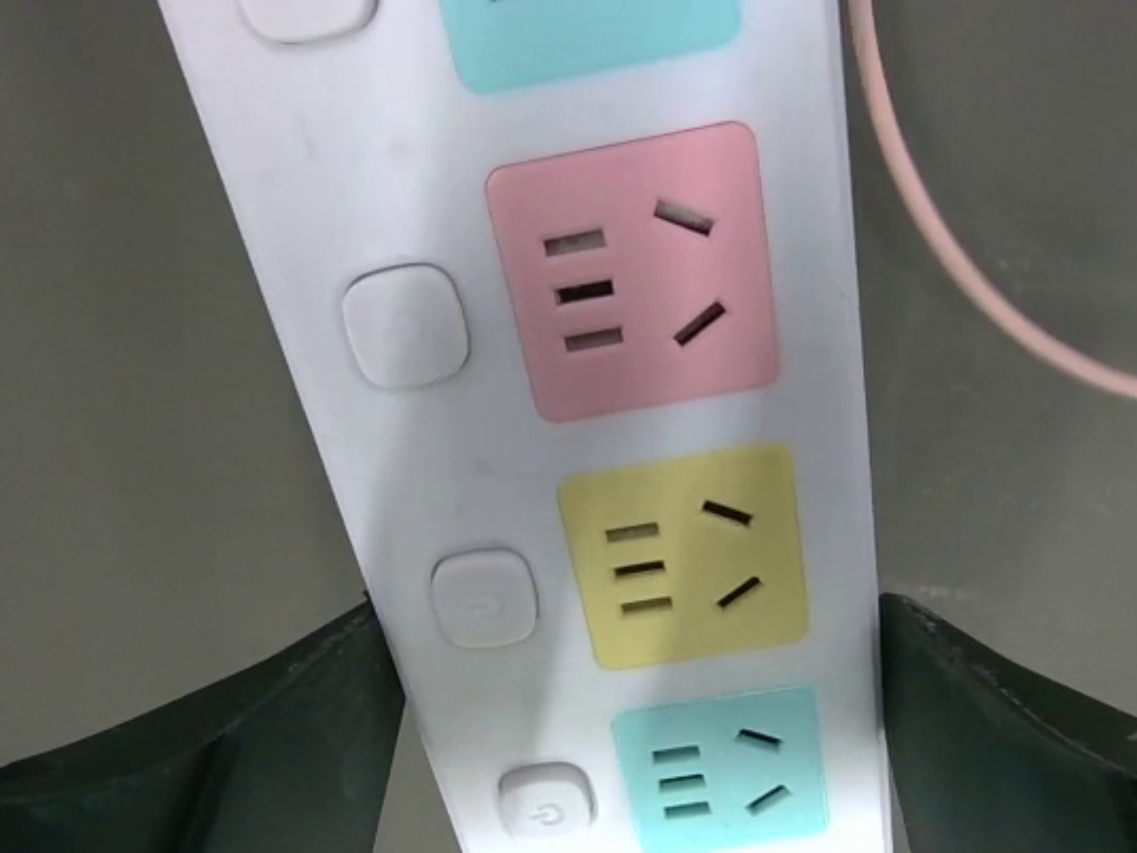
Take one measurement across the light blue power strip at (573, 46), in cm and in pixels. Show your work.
Physical size ≈ 3.0 cm
Edges: (452, 46), (715, 46)
Apparent size = 715 - 452 = 263 px
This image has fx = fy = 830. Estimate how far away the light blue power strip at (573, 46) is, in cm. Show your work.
Distance from the camera = focal length × physical size / apparent size = 830 × 3.0 / 263 = 9.5 cm
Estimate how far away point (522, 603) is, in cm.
12.9
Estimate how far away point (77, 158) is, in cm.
13.6
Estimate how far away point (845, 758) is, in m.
0.14
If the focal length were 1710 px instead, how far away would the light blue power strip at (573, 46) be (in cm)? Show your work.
Distance from the camera = focal length × physical size / apparent size = 1710 × 3.0 / 263 = 19.5 cm
